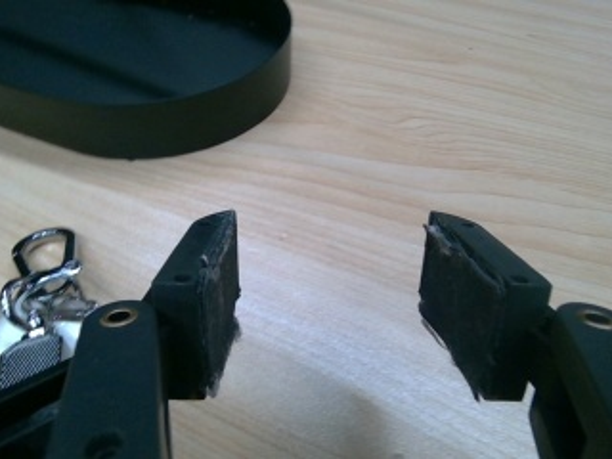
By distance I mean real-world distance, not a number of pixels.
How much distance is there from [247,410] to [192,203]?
88mm

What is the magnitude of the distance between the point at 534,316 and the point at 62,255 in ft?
0.51

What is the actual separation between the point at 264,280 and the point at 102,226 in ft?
0.23

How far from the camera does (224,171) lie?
0.619 feet

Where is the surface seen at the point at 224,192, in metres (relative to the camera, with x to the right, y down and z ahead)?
(-0.035, -0.016, 0.181)

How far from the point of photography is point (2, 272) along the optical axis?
0.489 feet

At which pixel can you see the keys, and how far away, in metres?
[37,310], 0.121 metres

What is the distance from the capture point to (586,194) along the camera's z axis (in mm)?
192

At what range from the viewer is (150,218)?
0.555 ft

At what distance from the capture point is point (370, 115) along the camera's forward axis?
222 millimetres

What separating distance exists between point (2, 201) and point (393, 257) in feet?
0.53

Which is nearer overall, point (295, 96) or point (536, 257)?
point (536, 257)

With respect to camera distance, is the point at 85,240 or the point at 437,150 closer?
the point at 85,240

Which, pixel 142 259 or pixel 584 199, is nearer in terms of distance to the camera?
pixel 142 259

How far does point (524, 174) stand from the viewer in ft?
0.65

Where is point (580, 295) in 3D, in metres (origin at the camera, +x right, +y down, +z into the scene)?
(0.102, 0.025, 0.156)

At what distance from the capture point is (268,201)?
7.01 inches

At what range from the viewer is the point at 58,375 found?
0.212 feet
